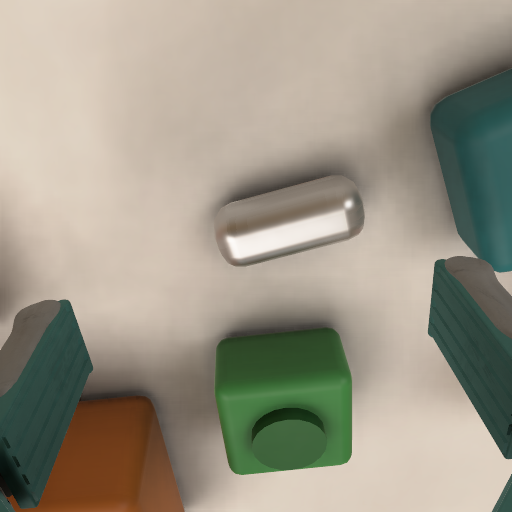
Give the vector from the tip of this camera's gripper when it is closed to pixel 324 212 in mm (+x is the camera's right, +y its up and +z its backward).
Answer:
(23, 31, -29)

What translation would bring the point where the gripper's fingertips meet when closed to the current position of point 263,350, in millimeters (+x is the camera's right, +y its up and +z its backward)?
(3, -23, -67)

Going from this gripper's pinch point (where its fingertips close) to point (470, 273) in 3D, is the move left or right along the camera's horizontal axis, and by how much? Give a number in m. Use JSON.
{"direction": "right", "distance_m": 0.052}

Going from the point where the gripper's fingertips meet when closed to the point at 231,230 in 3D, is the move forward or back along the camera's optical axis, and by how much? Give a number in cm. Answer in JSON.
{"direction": "forward", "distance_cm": 3.2}

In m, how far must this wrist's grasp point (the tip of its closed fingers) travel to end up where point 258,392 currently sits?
0.064

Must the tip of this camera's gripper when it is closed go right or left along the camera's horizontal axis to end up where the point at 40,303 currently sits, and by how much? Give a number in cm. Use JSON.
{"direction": "left", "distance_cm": 5.6}

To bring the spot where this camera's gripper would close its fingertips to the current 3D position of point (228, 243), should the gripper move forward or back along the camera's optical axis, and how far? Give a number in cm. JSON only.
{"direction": "forward", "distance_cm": 3.4}

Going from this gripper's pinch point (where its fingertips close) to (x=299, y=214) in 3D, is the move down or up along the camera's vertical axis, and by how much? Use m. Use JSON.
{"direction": "up", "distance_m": 0.030}

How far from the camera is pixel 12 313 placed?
20.6cm

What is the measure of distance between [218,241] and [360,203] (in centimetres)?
5.1

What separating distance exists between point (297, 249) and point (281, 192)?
0.021 m

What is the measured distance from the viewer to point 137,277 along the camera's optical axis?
199 mm

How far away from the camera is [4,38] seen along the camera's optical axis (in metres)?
0.153

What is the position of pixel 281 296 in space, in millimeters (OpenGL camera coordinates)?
(11, -17, -207)

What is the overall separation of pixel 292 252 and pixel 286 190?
0.073 feet

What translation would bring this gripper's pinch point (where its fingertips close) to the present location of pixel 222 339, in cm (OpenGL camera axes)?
(-1.5, -2.0, -7.8)

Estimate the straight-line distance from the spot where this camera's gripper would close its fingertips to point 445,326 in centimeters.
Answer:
5.0

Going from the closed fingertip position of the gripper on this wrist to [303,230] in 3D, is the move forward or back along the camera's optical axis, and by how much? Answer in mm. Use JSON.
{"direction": "forward", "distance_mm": 32}

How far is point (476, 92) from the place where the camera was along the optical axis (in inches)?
6.05

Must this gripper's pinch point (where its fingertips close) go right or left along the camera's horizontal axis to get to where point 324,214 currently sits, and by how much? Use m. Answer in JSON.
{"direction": "right", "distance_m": 0.023}
